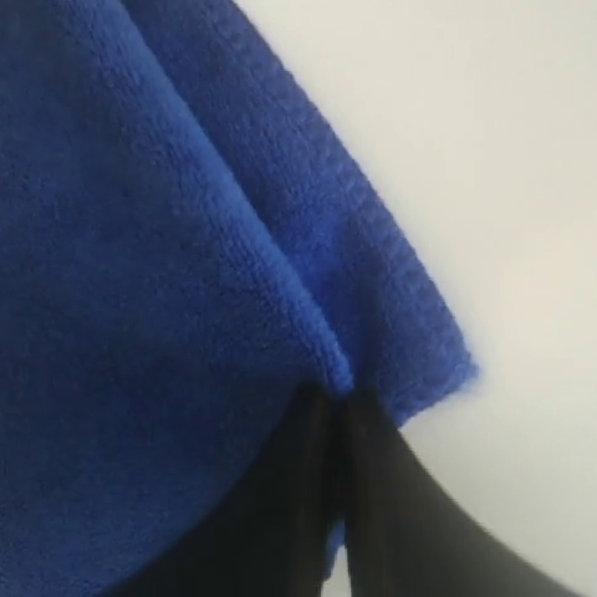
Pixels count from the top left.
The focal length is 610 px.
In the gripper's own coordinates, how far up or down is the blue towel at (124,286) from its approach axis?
up by 2.5 cm

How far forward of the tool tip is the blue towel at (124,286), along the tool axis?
1.7 cm

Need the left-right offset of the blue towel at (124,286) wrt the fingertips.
left by 4.2 cm

